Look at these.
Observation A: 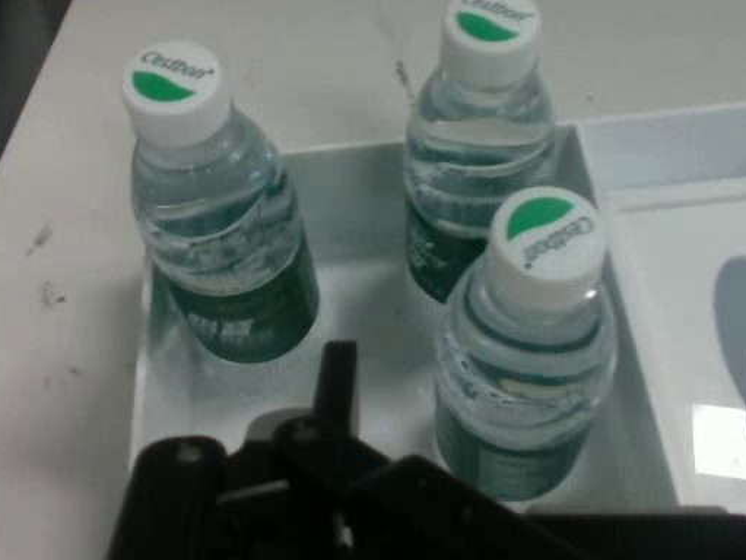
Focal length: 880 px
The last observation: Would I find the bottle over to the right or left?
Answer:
right
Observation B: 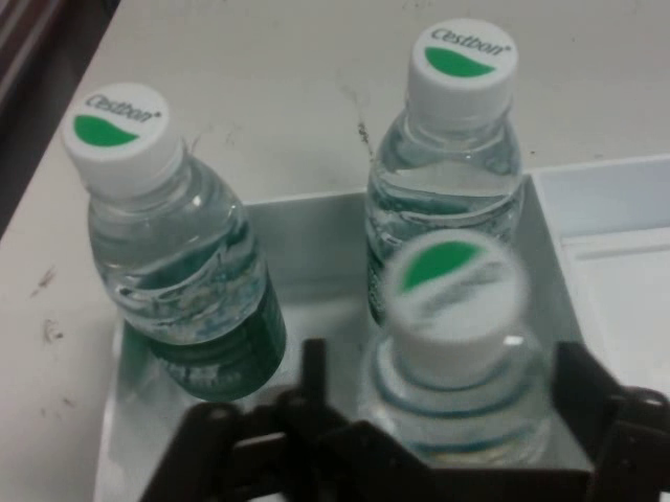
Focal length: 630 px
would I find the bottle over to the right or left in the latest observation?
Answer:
left
